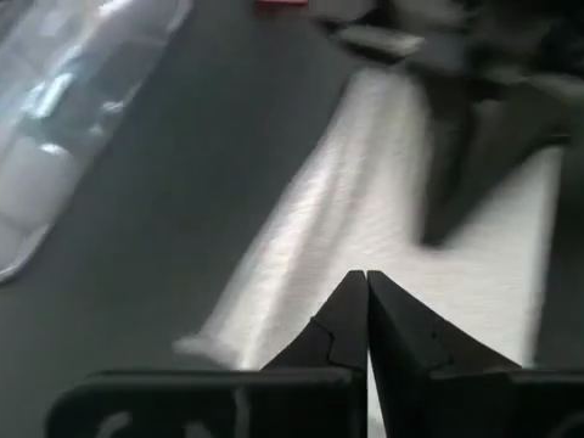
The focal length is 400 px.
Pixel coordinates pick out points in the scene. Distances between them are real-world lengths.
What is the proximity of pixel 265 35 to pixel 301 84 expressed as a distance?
4.7cm

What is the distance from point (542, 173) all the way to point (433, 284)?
3.25 inches

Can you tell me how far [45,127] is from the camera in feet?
0.872

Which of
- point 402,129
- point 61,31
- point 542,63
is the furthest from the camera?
point 61,31

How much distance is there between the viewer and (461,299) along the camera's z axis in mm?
177

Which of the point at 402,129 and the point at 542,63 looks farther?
the point at 402,129

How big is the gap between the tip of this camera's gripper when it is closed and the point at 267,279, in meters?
0.100

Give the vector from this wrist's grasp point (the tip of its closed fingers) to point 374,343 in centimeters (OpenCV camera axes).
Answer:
(-0.2, 0.8, -2.1)

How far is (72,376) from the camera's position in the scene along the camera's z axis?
0.205 meters

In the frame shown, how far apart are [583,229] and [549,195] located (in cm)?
2.3

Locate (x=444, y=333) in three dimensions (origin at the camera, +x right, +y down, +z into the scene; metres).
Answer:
(0.027, 0.020, 0.067)

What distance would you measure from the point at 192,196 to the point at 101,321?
8.0 cm

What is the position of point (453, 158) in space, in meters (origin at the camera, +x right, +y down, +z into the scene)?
(0.084, -0.031, 0.198)

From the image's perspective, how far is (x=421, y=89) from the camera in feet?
0.698

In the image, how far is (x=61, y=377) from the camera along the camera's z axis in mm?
207

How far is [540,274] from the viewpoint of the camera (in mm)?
175

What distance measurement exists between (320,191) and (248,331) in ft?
0.264

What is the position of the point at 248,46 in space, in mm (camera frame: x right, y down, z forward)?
(-27, -111, 258)

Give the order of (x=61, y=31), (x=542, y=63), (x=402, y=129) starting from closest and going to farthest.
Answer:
1. (x=542, y=63)
2. (x=402, y=129)
3. (x=61, y=31)

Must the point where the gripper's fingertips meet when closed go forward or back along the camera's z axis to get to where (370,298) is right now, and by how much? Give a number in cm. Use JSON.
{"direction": "back", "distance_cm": 2.2}

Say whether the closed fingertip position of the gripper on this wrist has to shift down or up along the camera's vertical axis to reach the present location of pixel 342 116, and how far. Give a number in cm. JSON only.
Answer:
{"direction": "up", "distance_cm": 7.9}

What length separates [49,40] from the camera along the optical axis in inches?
11.47

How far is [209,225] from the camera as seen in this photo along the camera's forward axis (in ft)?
0.718

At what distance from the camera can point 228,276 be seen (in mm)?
207

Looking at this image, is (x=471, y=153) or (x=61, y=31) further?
(x=61, y=31)

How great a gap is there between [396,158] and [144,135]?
0.152 meters
